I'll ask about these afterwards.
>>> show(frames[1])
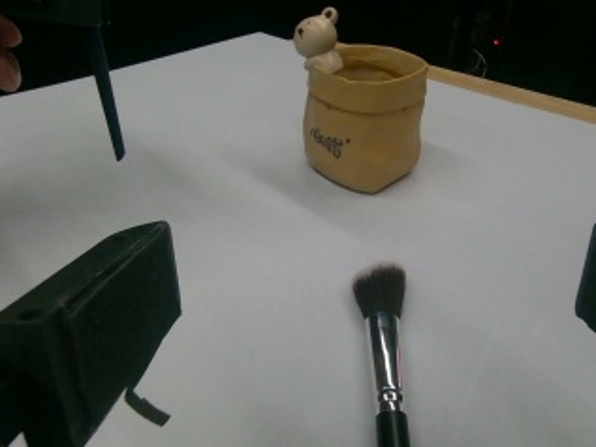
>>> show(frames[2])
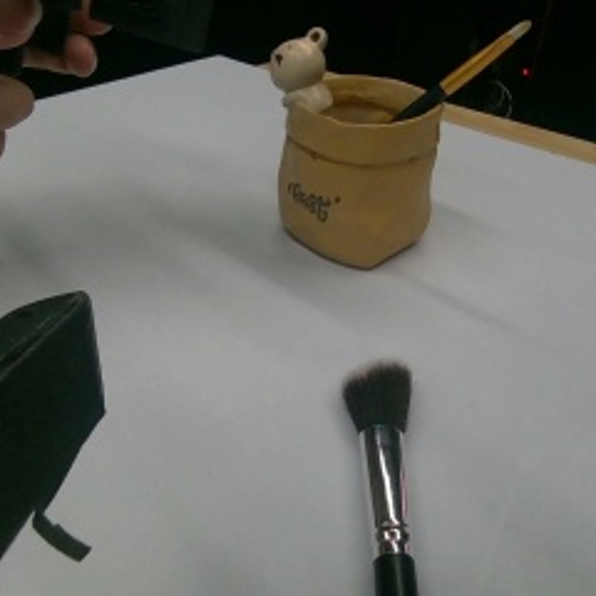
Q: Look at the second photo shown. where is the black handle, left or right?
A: right
